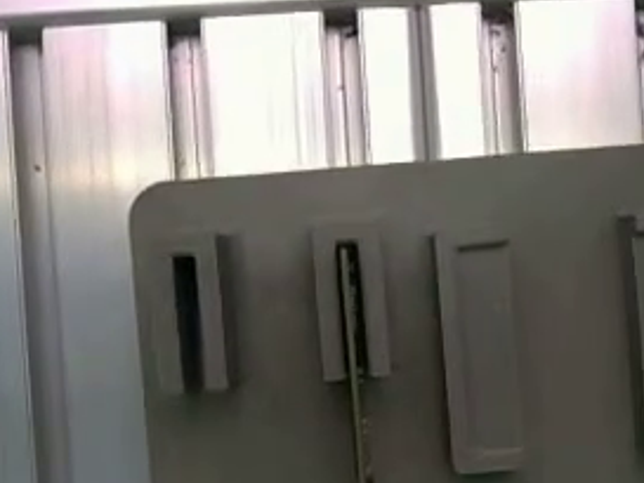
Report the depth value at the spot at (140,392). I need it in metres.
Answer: about 0.234 m
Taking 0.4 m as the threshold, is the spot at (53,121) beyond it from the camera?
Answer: no
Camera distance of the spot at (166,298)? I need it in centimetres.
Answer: about 20.9 cm
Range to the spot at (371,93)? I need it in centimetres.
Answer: about 23.8 cm
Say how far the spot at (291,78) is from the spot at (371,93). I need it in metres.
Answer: about 0.021 m
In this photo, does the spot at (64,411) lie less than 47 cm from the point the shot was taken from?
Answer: yes
